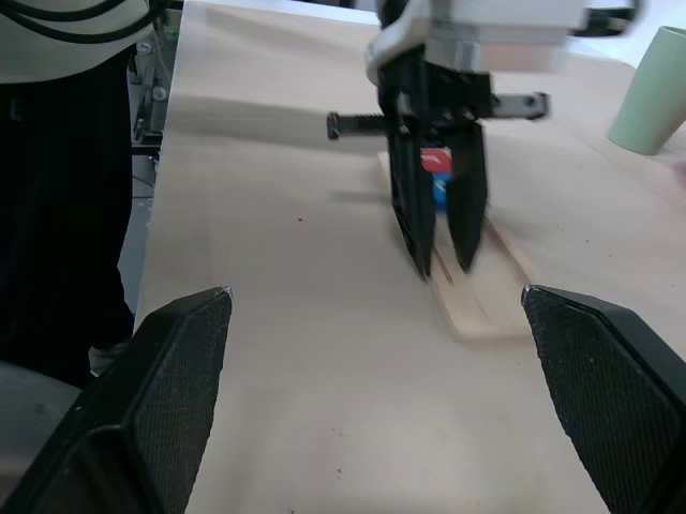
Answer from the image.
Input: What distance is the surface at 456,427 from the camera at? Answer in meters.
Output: 0.149 meters
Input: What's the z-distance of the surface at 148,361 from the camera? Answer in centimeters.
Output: 6.4 centimeters
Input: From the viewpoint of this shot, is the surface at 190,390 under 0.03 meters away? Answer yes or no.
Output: no
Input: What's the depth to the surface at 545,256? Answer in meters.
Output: 0.234 meters
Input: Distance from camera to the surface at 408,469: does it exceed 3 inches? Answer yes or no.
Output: yes
